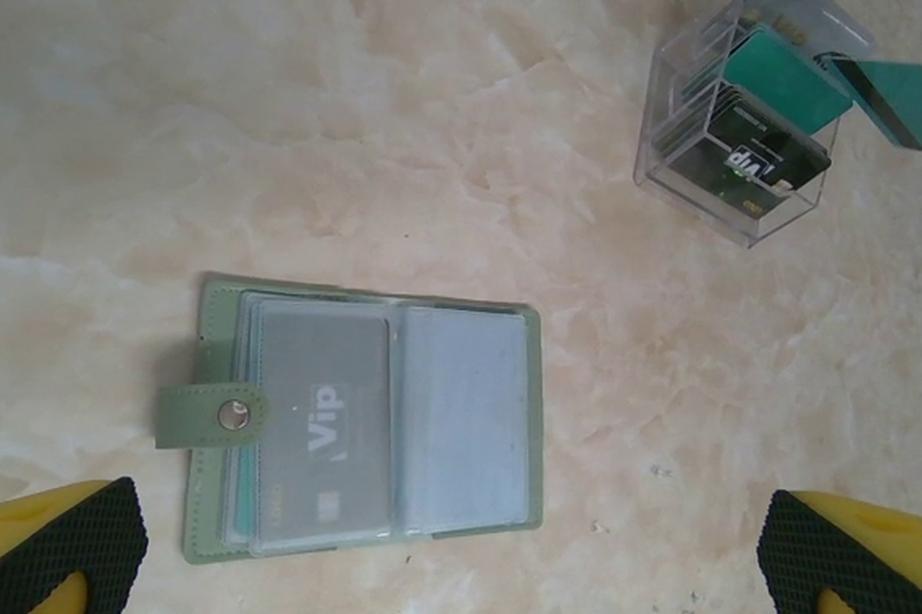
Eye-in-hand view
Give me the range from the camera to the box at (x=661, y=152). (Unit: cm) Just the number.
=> 36.7
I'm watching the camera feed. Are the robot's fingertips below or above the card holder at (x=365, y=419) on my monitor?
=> below
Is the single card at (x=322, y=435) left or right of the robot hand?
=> left
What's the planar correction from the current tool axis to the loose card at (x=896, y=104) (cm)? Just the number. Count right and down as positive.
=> +21.3, -1.8
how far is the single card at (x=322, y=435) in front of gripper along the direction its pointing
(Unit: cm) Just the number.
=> 13.3
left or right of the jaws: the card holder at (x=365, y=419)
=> left
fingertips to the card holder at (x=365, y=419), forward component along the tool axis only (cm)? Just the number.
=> 14.4
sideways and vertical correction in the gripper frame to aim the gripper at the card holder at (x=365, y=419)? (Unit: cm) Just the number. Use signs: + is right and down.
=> -3.6, +9.4
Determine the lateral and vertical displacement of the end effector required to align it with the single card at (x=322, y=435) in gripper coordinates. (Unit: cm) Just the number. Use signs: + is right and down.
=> -5.2, +9.4
